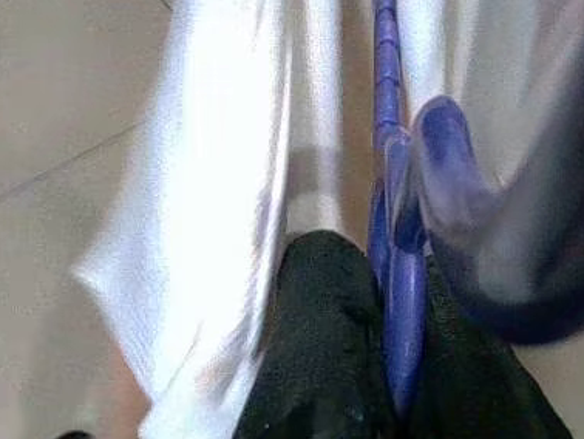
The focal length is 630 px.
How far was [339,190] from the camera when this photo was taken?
114mm

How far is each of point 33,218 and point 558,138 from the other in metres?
0.898

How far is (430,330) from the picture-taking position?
0.069 m

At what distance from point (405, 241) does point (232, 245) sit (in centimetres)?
3.3

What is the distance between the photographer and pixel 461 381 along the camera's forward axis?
0.211 feet

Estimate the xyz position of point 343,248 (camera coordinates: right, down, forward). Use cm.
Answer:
(0.7, 0.4, 8.2)

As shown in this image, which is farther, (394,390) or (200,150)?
(200,150)

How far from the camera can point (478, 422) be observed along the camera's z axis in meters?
0.062

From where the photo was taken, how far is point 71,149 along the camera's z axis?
0.914 m

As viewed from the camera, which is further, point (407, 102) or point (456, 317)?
point (407, 102)

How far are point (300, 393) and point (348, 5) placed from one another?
3.67 inches

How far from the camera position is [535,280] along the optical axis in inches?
2.51

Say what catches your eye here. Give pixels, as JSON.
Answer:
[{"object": "purple hanger", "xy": [400, 248]}]

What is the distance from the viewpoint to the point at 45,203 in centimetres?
88.3

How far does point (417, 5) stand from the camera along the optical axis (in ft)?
0.440

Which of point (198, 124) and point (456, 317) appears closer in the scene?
point (456, 317)

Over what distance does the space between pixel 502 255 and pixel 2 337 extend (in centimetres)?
84.1

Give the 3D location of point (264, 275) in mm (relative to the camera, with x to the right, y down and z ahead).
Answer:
(-4, 8, 93)
